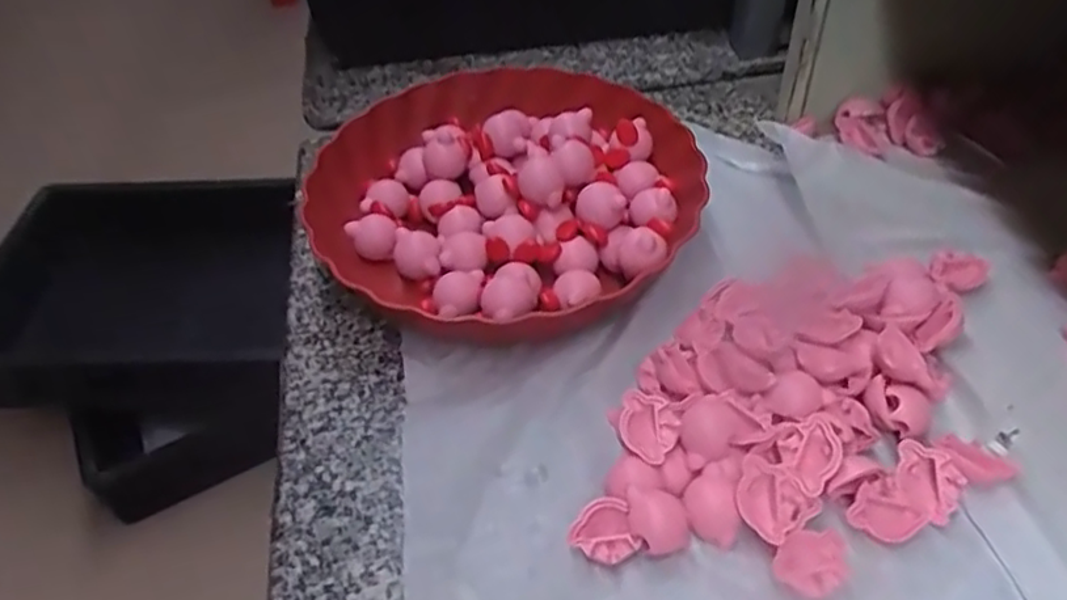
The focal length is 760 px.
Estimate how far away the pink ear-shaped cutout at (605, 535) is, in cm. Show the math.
Endpoints: (568, 541), (643, 541)
True size: about 3.5 cm
Size in pixels = 643 - 568 = 75 px
Distance = focal length * true size / size in pixels = 760 * 3.5 / 75 = 35.5 cm
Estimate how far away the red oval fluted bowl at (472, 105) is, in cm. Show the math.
Endpoints: (299, 204), (706, 204)
True size: about 26.2 cm
Size in pixels = 706 - 299 = 407 px
Distance = focal length * true size / size in pixels = 760 * 26.2 / 407 = 48.9 cm
